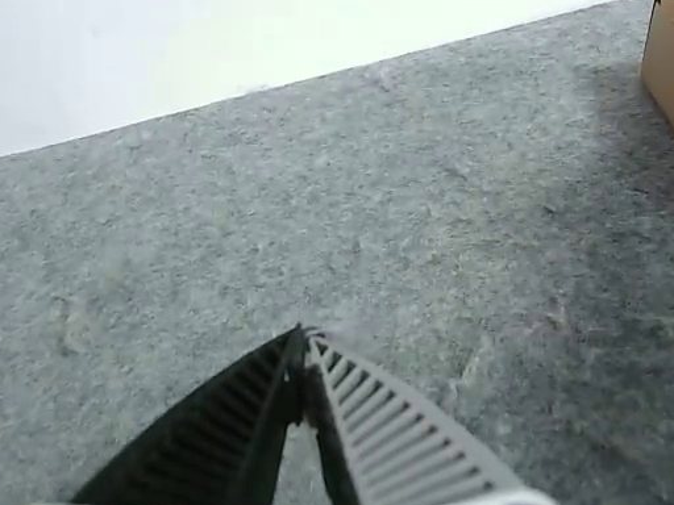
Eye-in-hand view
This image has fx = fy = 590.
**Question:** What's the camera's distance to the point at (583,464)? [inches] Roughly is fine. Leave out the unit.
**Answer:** 8

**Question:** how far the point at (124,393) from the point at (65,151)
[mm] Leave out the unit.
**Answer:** 239

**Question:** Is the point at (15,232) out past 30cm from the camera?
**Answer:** yes

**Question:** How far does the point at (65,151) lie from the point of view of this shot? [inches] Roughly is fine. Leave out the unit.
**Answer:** 17

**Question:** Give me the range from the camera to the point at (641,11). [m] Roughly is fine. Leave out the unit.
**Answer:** 0.44

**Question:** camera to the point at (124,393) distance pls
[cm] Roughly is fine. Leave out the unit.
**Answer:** 25

